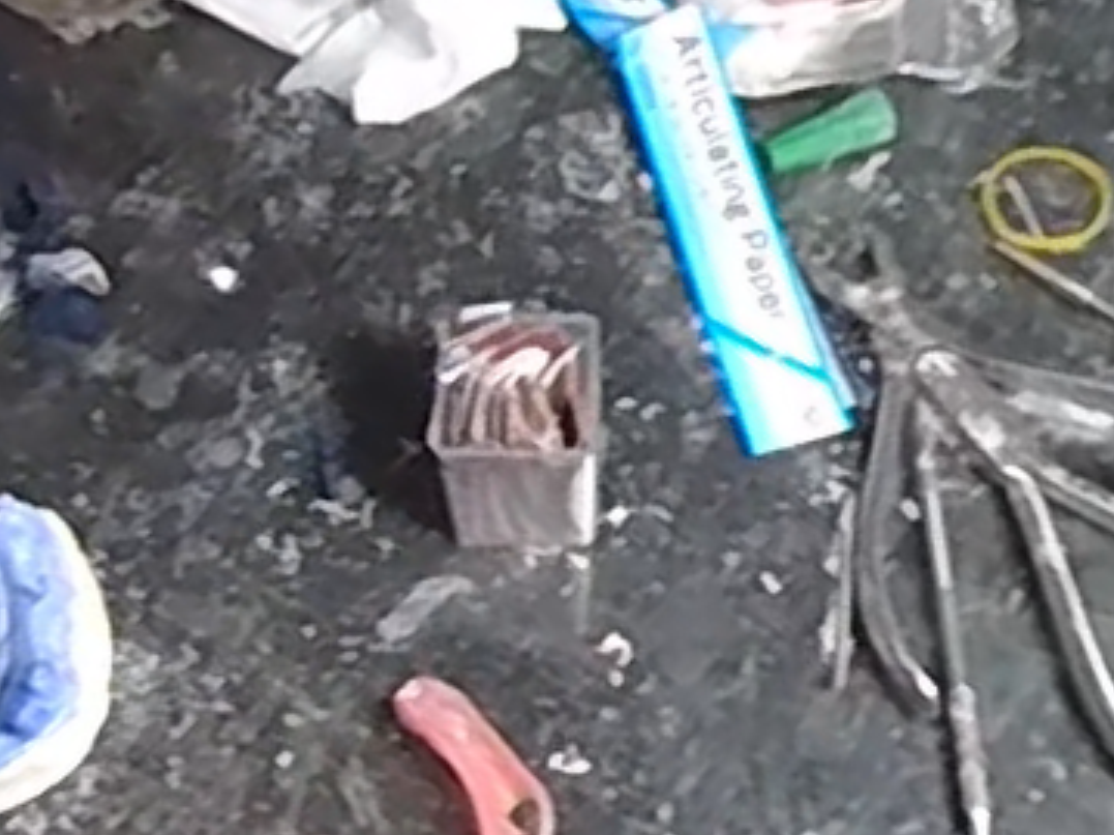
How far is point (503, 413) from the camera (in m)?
0.36
